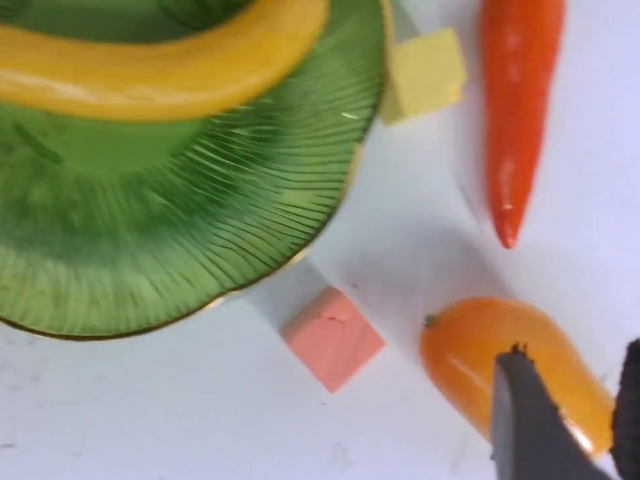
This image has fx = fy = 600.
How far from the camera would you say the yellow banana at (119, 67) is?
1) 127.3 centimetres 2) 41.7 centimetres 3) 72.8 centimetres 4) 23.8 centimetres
4)
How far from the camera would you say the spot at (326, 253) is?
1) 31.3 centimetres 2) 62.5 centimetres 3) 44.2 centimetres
1)
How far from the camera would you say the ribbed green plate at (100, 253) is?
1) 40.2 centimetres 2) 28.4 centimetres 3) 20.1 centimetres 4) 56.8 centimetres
2)
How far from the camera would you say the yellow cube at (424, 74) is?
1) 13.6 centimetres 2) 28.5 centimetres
2)
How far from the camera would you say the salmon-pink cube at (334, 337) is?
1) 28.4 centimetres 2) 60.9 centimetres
1)
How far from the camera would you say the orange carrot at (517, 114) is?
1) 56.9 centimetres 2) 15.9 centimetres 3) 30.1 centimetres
3)
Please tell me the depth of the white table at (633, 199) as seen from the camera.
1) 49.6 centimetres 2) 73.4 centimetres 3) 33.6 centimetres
3)
